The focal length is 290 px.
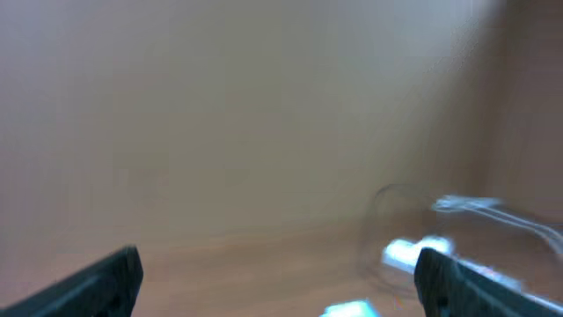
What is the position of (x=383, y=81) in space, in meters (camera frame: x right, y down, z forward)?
(0.266, -0.204, 0.743)

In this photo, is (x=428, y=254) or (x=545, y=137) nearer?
(x=428, y=254)

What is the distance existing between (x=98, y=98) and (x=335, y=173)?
1.802ft

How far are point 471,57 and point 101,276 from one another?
1023mm

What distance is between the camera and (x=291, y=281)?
0.522 meters

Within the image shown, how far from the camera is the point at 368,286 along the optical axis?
50.8 centimetres

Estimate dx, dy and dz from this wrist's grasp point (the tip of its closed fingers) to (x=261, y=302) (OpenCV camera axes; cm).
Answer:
(-3.2, 19.9, 36.8)

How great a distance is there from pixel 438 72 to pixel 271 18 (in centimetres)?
50.6

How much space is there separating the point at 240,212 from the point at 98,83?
38.9 cm

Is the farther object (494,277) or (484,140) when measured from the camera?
(484,140)

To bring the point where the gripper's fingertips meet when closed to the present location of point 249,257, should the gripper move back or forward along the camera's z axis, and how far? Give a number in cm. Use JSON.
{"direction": "forward", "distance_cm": 50.4}

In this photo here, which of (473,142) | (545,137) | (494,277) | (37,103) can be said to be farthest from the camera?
(473,142)

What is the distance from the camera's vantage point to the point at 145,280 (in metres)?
0.513

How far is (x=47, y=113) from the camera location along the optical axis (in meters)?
0.504

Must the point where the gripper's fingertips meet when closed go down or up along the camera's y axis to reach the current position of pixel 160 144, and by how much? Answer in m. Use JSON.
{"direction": "up", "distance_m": 0.064}

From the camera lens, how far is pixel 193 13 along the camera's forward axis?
55.2 cm

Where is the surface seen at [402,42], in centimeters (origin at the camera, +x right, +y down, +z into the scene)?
(31.3, -30.4, 73.8)

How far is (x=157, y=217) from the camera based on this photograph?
605 millimetres

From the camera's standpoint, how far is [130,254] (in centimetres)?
8.8

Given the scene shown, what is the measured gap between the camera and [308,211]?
0.738 meters

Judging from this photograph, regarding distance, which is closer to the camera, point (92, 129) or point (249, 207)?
point (92, 129)

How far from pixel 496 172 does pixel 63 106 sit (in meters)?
1.165

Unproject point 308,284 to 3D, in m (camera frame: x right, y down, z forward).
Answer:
(0.047, 0.225, 0.511)

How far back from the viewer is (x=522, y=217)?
33.07 inches

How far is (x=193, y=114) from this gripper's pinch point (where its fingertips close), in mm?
546

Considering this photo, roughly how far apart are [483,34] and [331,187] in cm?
64.5

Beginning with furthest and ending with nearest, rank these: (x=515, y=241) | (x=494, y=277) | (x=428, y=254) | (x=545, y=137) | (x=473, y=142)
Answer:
1. (x=473, y=142)
2. (x=545, y=137)
3. (x=515, y=241)
4. (x=494, y=277)
5. (x=428, y=254)
